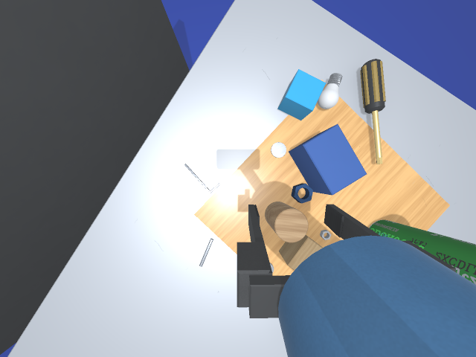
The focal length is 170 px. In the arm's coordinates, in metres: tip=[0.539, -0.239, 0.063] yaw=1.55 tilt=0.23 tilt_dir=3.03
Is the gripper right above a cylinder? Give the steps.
Cylinder: pixel (286, 222)
Where the gripper would land: (268, 200)
Gap right in the picture ~ 0.008 m
Gap up in the picture ~ -0.017 m
Picture right, in the arm's axes = (cos(yaw), sin(yaw)) = (cos(1.55), sin(1.55)) = (0.021, 1.000)
Picture up, in the arm's axes = (-sin(yaw), cos(yaw)) = (-1.000, 0.021)
Move = gap right * picture right + gap up * picture up = 0.008 * (0.021, 1.000) + (-0.017) * (-1.000, 0.021) = (0.017, 0.008) m
Goal = tip + move = (0.539, -0.239) + (0.017, 0.008) = (0.556, -0.231) m
Distance to move = sqrt(0.017**2 + 0.008**2) = 0.019 m
Lined up (within 0.02 m)? 0.019 < 0.02, so yes
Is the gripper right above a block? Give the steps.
Block: pixel (298, 251)
Where the gripper would land: (268, 200)
Gap right in the picture ~ 0.029 m
Gap up in the picture ~ -0.059 m
Picture right, in the arm's axes = (cos(yaw), sin(yaw)) = (cos(1.55), sin(1.55)) = (0.021, 1.000)
Picture up, in the arm's axes = (-sin(yaw), cos(yaw)) = (-1.000, 0.021)
Move = gap right * picture right + gap up * picture up = 0.029 * (0.021, 1.000) + (-0.059) * (-1.000, 0.021) = (0.060, 0.028) m
Goal = tip + move = (0.539, -0.239) + (0.060, 0.028) = (0.599, -0.211) m
Distance to move = sqrt(0.060**2 + 0.028**2) = 0.066 m
Lined up (within 0.02 m)? 0.066 >= 0.02, so no
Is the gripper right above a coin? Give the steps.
Coin: pixel (278, 149)
Where the gripper would land: (268, 200)
Gap right in the picture ~ 0.015 m
Gap up in the picture ~ 0.076 m
Picture right, in the arm's axes = (cos(yaw), sin(yaw)) = (cos(1.55), sin(1.55)) = (0.021, 1.000)
Picture up, in the arm's axes = (-sin(yaw), cos(yaw)) = (-1.000, 0.021)
Move = gap right * picture right + gap up * picture up = 0.015 * (0.021, 1.000) + 0.076 * (-1.000, 0.021) = (-0.076, 0.017) m
Goal = tip + move = (0.539, -0.239) + (-0.076, 0.017) = (0.463, -0.222) m
Distance to move = sqrt((-0.076)**2 + 0.017**2) = 0.078 m
Lined up (within 0.02 m)? 0.078 >= 0.02, so no
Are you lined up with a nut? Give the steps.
Nut: pixel (306, 195)
Where the gripper would land: (268, 200)
Gap right in the picture ~ 0.056 m
Gap up in the picture ~ 0.007 m
Picture right, in the arm's axes = (cos(yaw), sin(yaw)) = (cos(1.55), sin(1.55)) = (0.021, 1.000)
Picture up, in the arm's axes = (-sin(yaw), cos(yaw)) = (-1.000, 0.021)
Move = gap right * picture right + gap up * picture up = 0.056 * (0.021, 1.000) + 0.007 * (-1.000, 0.021) = (-0.006, 0.056) m
Goal = tip + move = (0.539, -0.239) + (-0.006, 0.056) = (0.533, -0.183) m
Distance to move = sqrt((-0.006)**2 + 0.056**2) = 0.056 m
Lined up (within 0.02 m)? 0.056 >= 0.02, so no
